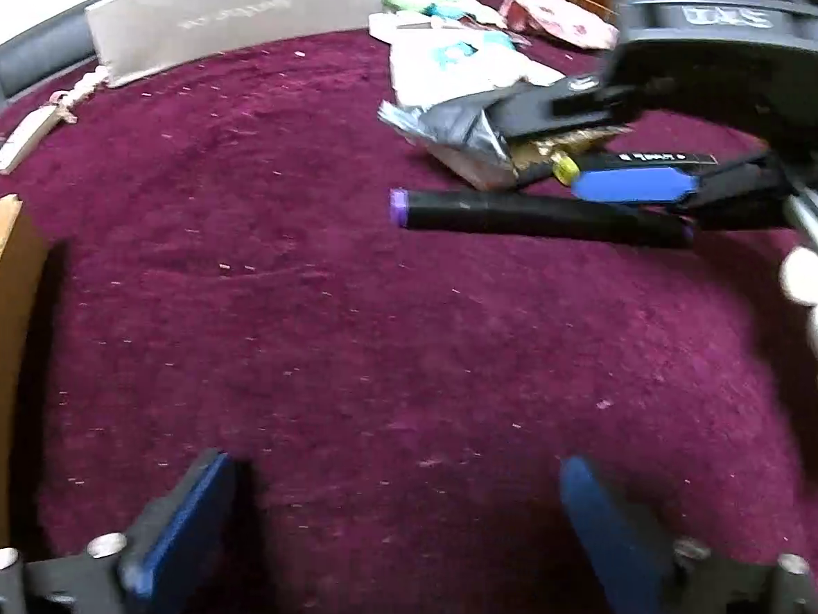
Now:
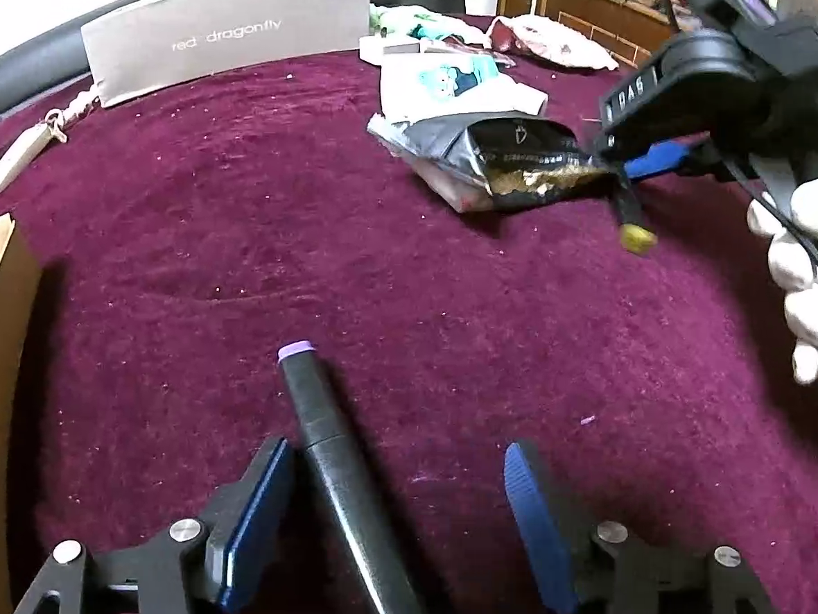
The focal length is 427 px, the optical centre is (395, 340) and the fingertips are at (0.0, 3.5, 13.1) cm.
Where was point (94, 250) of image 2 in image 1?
[100, 230]
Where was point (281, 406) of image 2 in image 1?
[288, 386]
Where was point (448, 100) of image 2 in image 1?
[462, 78]
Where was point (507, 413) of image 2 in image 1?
[521, 397]
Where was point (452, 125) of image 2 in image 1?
[469, 108]
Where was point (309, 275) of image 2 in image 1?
[319, 251]
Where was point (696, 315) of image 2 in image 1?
[714, 302]
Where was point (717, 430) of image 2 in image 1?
[732, 420]
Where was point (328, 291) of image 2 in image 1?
[339, 268]
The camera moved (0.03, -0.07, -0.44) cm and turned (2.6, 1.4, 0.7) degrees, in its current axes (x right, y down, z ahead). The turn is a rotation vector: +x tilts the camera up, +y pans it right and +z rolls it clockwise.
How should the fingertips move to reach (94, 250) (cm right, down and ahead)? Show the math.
Same point in image 1: (100, 230)
Lens distortion: too large to triangulate
Estimated depth ≈ 17.9 cm
Right of the camera ≈ -15.8 cm
Down from the camera ≈ -4.7 cm
From the fingertips = (right, down, depth) - fingertips = (-15.8, -4.7, 17.9) - (0.0, 3.5, 13.1) = (-15.8, -8.2, 4.8) cm
Would the fingertips close on that exact spot? no
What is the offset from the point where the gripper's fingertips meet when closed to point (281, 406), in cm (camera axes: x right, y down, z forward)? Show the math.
Same point in image 1: (288, 386)
Lens distortion: small
Corrected for the turn = (288, 386) rotated by (-2.6, -1.4, -0.7) degrees = (277, 407)
Disparity in x = 277 - 281 = -4 px, too small to triangulate
Estimated depth ≈ 13.4 cm
Right of the camera = (x - centre x) * depth / focal length = (281 - 395) * 13.4 / 427 = -3.6 cm
Down from the camera = (y - centre y) * depth / focal length = (406 - 340) * 13.4 / 427 = 2.1 cm
From the fingertips = (right, down, depth) - fingertips = (-3.6, 2.1, 13.4) - (0.0, 3.5, 13.1) = (-3.6, -1.4, 0.3) cm
Would the fingertips close on that exact spot? maybe
